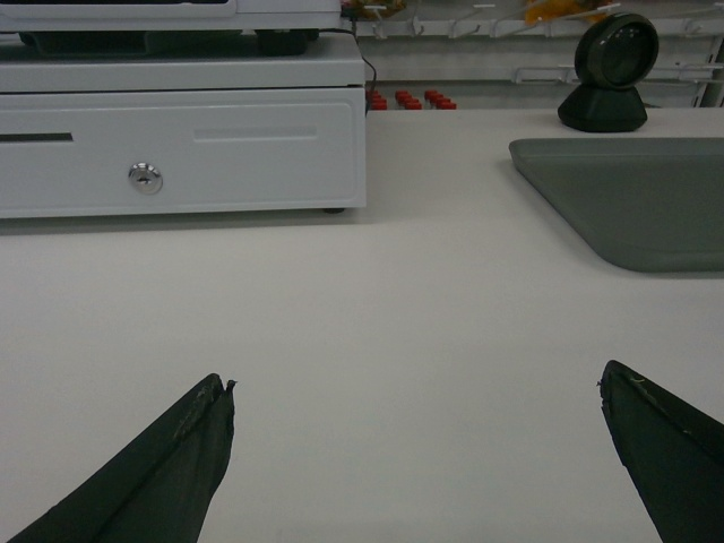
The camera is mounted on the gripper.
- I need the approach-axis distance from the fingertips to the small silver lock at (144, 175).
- 8.2 in.
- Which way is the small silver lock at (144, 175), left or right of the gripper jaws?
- Left.
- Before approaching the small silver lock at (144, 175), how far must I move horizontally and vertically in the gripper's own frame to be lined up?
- Left 5.9 in, down 0.8 in.
